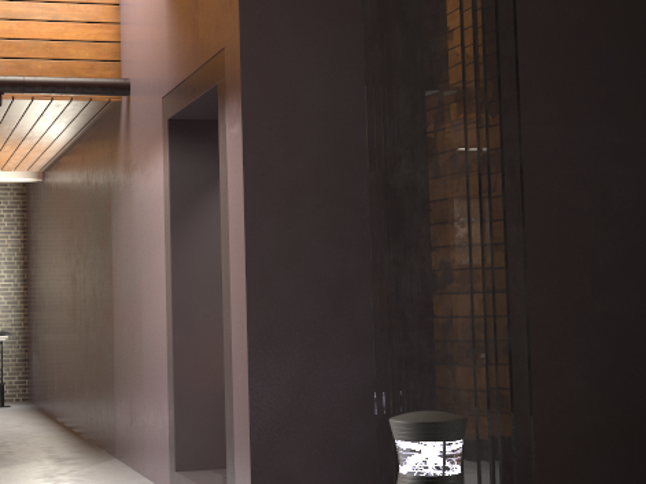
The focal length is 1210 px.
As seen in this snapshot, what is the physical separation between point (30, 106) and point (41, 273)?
4.82 m

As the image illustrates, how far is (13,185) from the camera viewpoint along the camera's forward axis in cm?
1436

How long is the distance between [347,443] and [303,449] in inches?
8.4

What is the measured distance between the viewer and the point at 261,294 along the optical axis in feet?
18.1

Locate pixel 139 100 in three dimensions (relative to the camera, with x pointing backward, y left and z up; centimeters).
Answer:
(-779, 119, 92)

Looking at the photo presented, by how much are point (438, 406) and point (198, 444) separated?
246 cm

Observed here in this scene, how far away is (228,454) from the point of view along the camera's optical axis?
580 cm

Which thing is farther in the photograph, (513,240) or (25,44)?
(25,44)

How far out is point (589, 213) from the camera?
6.11 metres

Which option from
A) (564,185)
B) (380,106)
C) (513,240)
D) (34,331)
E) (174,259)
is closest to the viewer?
(513,240)

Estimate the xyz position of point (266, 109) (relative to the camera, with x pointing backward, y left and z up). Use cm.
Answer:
(-558, 26, 61)

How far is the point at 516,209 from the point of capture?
4697 millimetres

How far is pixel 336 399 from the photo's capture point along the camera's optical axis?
5.61 metres

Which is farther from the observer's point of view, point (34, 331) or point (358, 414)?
point (34, 331)

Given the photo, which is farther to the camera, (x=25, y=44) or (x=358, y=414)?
(x=25, y=44)

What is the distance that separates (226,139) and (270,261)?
661mm

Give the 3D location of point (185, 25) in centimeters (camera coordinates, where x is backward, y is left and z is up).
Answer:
(-655, 74, 118)

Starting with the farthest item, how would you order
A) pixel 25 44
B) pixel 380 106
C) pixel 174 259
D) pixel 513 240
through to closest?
1. pixel 25 44
2. pixel 174 259
3. pixel 380 106
4. pixel 513 240

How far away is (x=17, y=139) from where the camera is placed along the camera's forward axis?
1000cm

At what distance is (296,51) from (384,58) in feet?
1.73

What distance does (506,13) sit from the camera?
474 centimetres

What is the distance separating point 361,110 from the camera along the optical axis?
574 centimetres

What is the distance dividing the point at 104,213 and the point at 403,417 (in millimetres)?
5249
